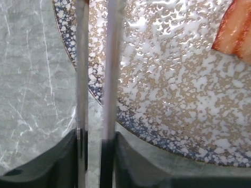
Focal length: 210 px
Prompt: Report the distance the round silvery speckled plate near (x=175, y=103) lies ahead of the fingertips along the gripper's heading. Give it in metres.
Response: 0.03

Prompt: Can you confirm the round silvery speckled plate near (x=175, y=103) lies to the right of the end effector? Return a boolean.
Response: True

